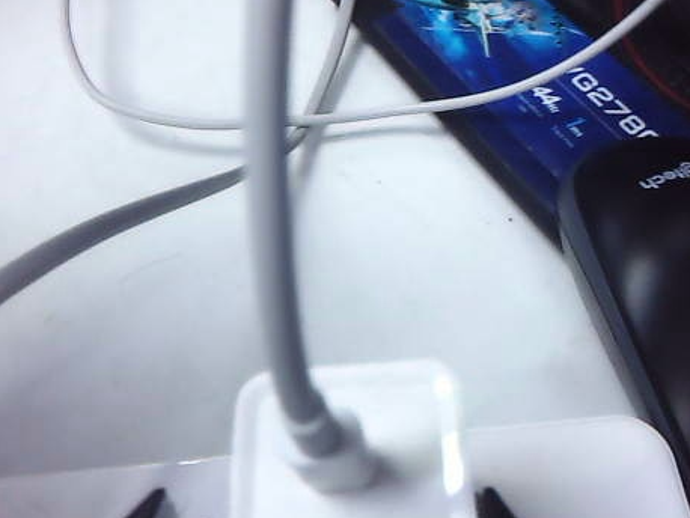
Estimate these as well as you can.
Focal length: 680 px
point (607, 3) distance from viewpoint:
0.217 metres.
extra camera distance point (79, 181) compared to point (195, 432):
0.038 metres.
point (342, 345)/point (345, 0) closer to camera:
Point (342, 345).
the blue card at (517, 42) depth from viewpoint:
0.214 metres.
